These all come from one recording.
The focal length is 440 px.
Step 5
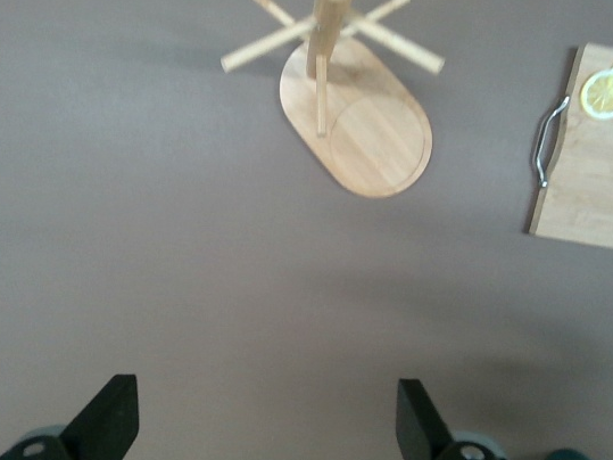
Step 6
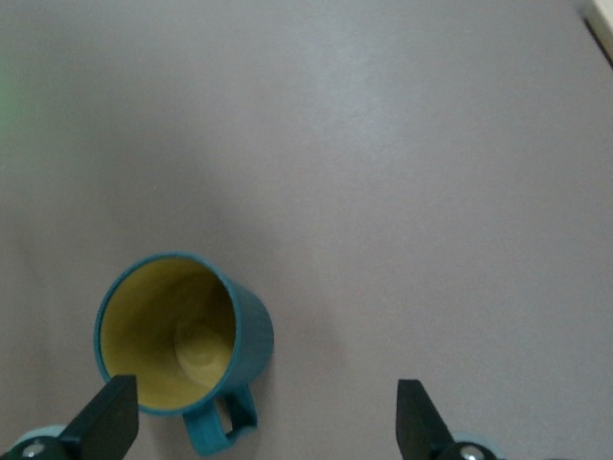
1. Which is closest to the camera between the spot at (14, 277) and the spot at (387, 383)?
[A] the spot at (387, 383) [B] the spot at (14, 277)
A
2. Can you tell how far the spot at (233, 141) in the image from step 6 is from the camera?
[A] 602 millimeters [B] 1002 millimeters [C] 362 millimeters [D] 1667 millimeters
C
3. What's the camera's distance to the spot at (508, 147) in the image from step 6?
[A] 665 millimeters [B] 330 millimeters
B
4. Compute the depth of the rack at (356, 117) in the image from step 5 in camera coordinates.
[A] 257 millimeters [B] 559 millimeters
B
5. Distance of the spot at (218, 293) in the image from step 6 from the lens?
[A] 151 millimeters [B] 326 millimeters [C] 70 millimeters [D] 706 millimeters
B
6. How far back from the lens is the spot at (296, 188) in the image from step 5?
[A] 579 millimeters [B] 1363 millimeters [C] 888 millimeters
A
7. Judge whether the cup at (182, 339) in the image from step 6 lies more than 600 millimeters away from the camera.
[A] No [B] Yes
A
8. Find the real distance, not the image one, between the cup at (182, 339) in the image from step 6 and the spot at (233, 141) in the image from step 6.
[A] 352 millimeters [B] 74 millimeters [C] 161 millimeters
C
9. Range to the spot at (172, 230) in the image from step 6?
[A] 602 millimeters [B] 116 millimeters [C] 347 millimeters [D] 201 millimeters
C
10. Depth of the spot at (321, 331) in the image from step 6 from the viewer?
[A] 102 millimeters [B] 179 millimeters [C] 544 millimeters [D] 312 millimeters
D
